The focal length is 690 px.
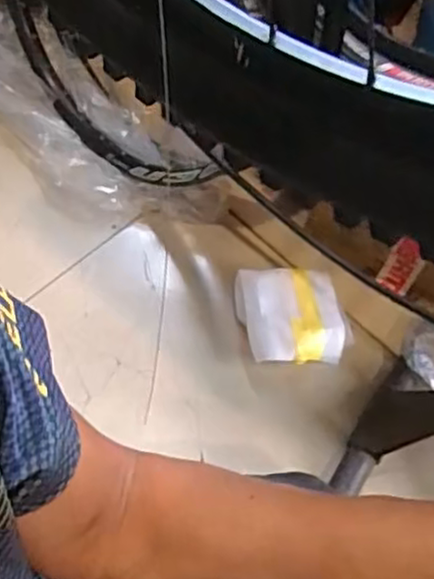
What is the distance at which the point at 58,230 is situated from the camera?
1.074 meters

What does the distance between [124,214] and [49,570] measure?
770mm

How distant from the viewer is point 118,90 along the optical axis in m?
1.170

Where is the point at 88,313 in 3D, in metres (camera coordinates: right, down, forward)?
(-0.196, 0.035, 1.017)

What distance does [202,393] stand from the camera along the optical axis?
0.993 meters

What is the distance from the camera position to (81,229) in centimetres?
107.7

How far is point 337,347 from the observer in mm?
1032

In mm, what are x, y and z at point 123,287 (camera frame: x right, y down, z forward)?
(-148, -5, 1045)

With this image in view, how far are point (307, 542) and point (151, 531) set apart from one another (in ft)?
0.277

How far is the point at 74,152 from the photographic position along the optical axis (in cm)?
111.4

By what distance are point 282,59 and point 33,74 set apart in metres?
0.891

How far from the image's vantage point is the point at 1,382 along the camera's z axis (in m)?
0.271

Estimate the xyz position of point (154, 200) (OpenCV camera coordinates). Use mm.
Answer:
(-102, -143, 1077)

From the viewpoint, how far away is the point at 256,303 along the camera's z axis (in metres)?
1.000

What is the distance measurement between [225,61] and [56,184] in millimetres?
773

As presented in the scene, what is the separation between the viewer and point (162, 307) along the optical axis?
3.424ft
